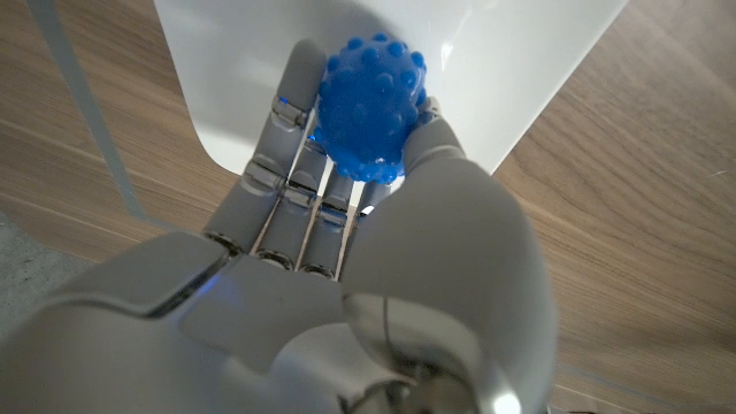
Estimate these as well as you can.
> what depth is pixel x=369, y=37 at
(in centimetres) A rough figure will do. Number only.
13
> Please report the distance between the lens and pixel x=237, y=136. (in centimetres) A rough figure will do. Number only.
18
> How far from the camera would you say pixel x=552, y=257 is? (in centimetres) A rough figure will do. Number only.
25
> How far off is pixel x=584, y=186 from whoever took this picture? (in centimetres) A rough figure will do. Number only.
19
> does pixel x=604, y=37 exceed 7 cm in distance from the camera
yep
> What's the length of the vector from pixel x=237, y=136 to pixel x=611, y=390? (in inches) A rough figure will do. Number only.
31
